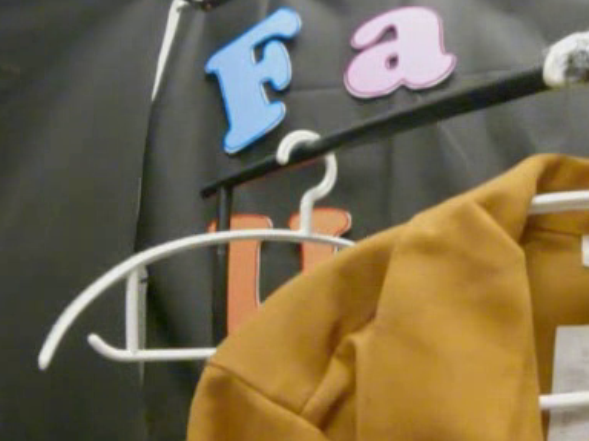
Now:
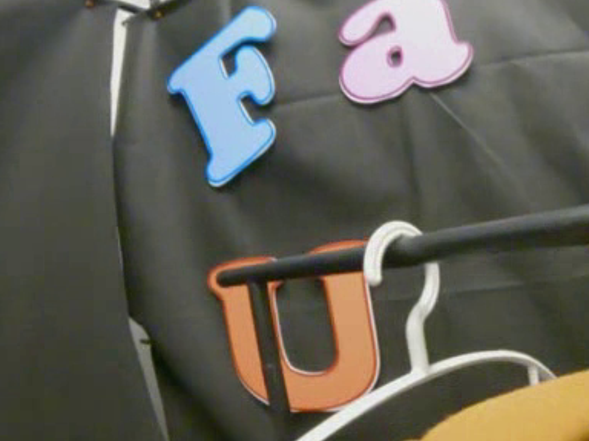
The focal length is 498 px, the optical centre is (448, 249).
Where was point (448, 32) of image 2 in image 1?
[438, 45]
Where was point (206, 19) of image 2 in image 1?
[246, 14]
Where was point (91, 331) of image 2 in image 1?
[97, 258]
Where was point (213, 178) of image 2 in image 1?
[229, 145]
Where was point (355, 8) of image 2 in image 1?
[368, 18]
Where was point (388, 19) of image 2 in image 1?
[393, 29]
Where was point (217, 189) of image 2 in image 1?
[229, 154]
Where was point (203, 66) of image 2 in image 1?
[236, 53]
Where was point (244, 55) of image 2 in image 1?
[271, 48]
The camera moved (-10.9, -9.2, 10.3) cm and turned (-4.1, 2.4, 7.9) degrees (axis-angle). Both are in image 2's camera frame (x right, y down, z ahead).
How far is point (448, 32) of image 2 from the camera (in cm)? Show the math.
Same point in image 1: (438, 45)
Lens distortion: too large to triangulate
Depth by eye: about 67.6 cm
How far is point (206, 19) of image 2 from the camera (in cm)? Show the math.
Same point in image 1: (246, 14)
Lens distortion: too large to triangulate
Depth by eye: about 74.0 cm
